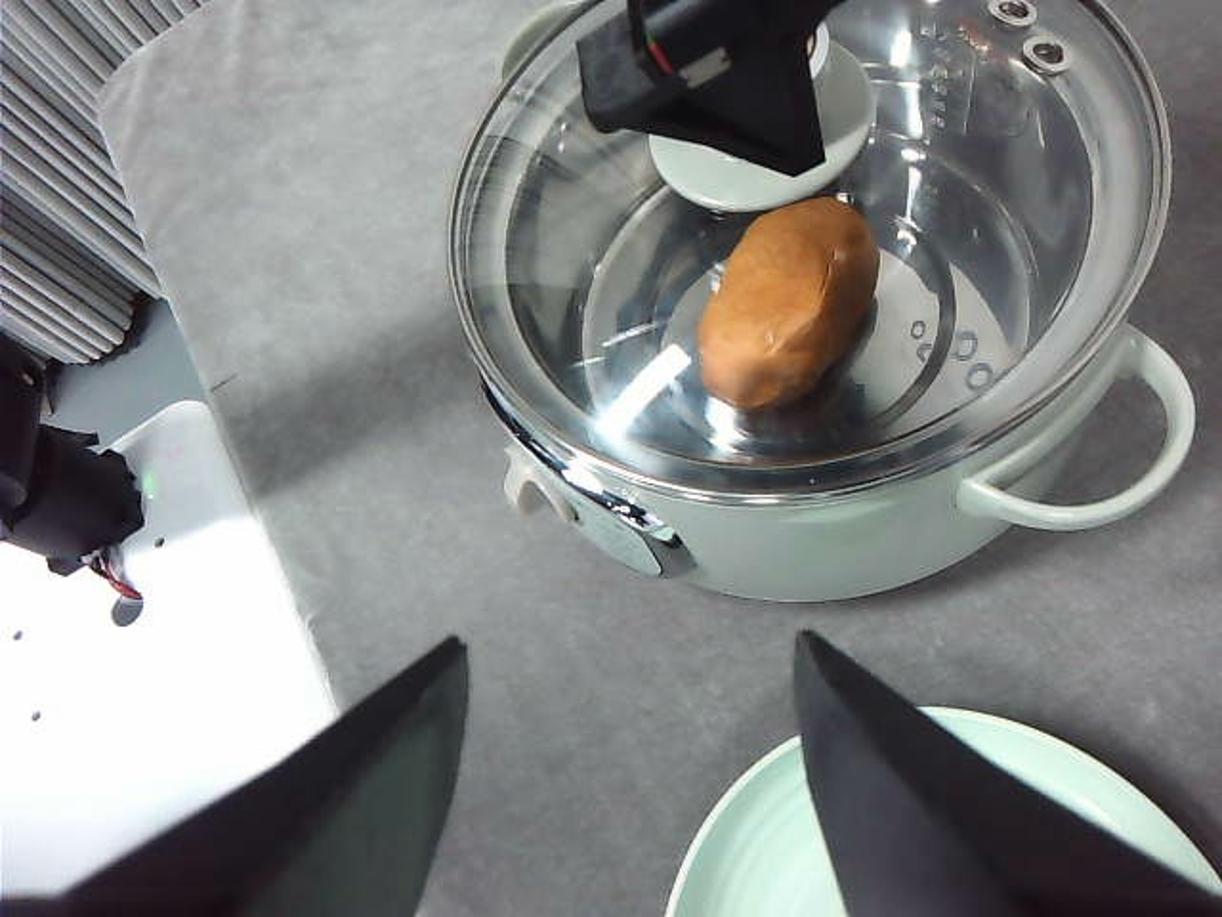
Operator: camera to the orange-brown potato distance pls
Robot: It's about 32.0 centimeters away.
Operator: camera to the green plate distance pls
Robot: It's about 33.6 centimeters away.
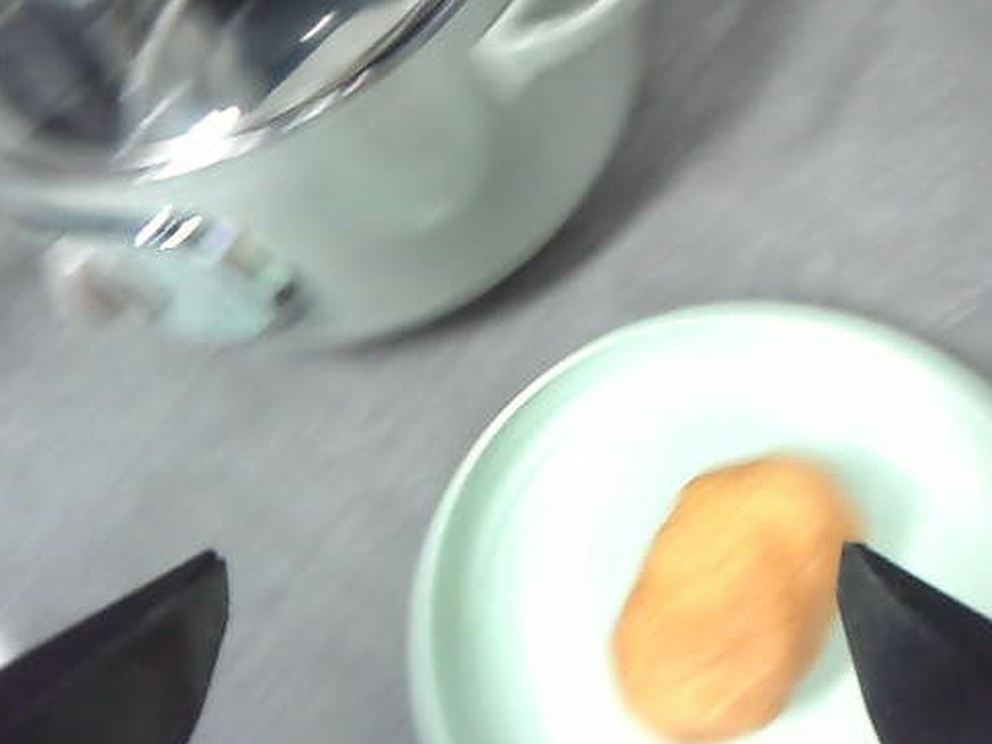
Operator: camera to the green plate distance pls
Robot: It's about 32.2 centimeters away.
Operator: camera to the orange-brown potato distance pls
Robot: It's about 24.3 centimeters away.
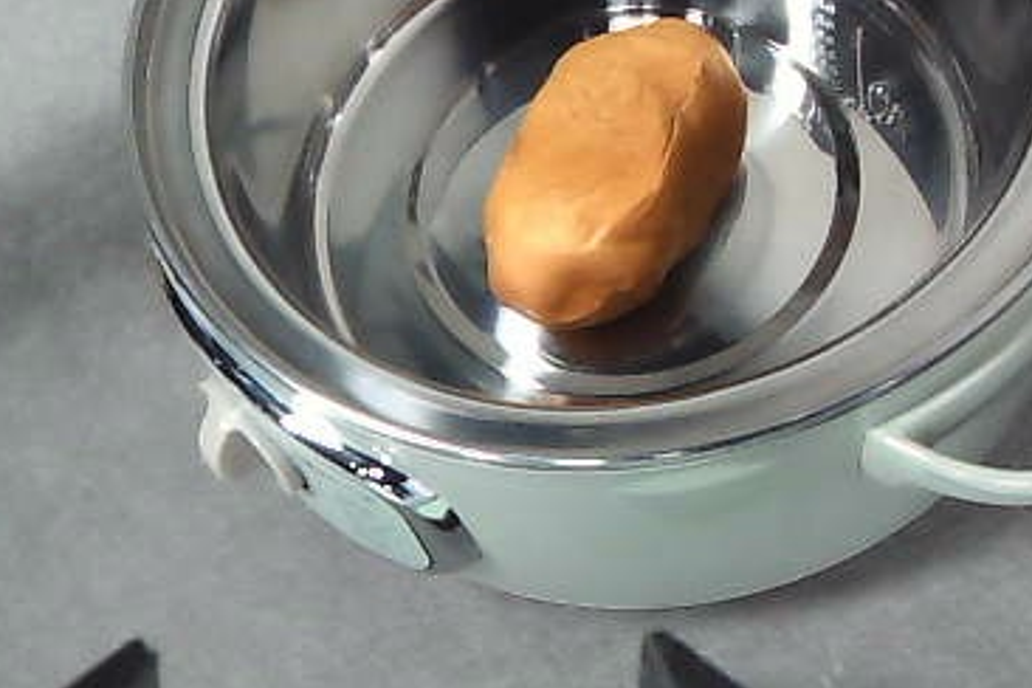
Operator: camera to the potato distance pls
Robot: It's about 32.3 centimeters away.
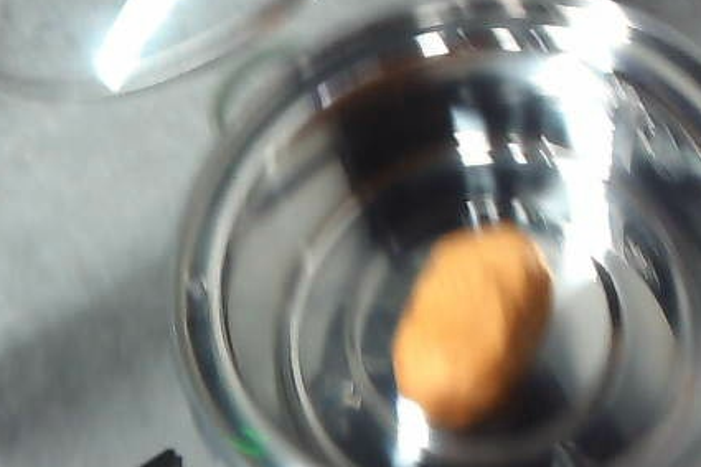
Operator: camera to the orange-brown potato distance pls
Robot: It's about 30.6 centimeters away.
